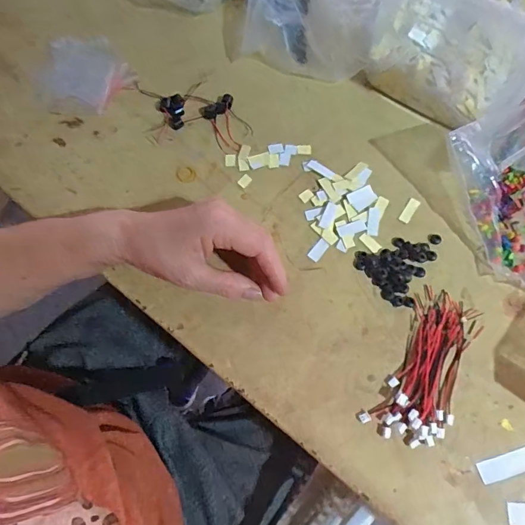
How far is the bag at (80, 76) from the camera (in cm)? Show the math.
Edge pixels: (35, 78), (136, 78)
Physical size ≈ 10.5 cm
Size in the image = 136 − 35 = 101 px
Focal length ≈ 430 px
Depth = focal length × physical size / size in the image = 430 × 10.5 / 101 = 44.7 cm
